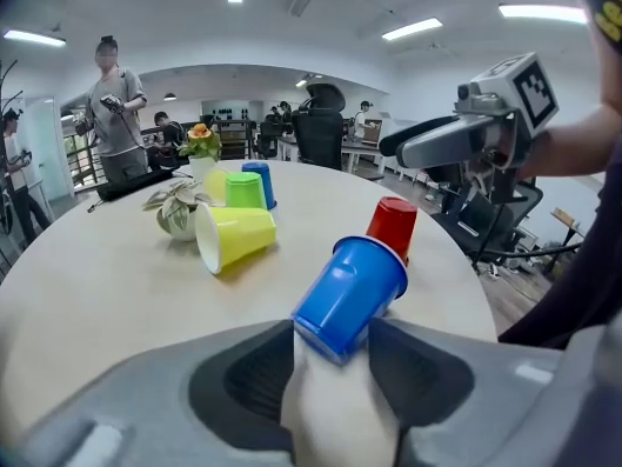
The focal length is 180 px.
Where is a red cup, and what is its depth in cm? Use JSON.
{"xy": [393, 224], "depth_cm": 19.1}
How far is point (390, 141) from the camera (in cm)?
19.6
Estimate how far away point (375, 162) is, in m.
4.584
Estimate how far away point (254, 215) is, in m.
0.190
